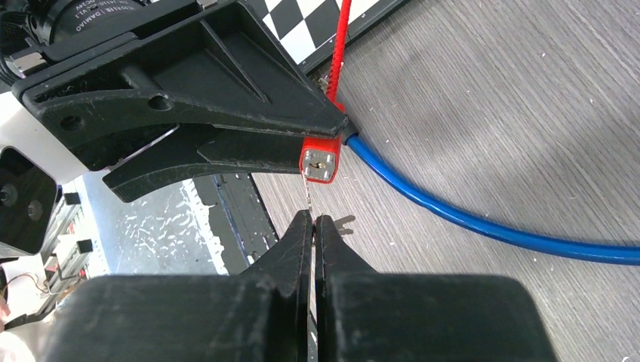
Depth of the spot at x=595, y=152 from the viewer in inches? Return JSON.
=> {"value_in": 8.5}
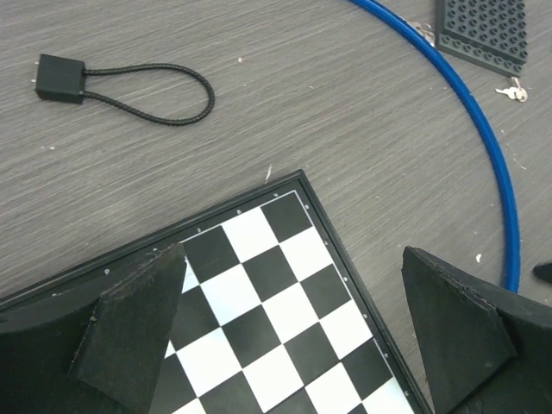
Depth of the spot at x=17, y=384 from the viewer in inches? Return JSON.
=> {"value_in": 2.5}
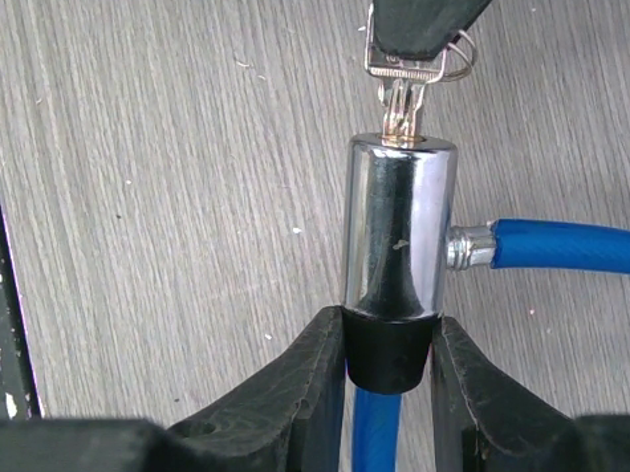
Depth of the spot at x=502, y=245 from the viewer in inches? Return JSON.
=> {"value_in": 5.3}
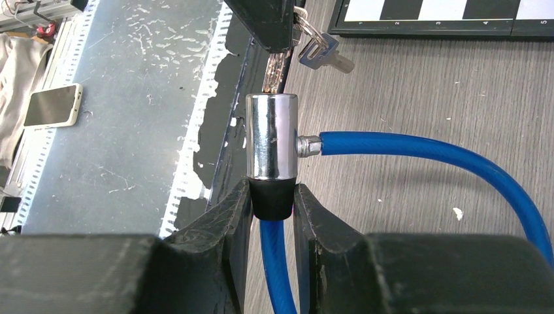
Depth of the spot at x=230, y=262 from the viewer in inches? Return JSON.
=> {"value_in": 3.1}
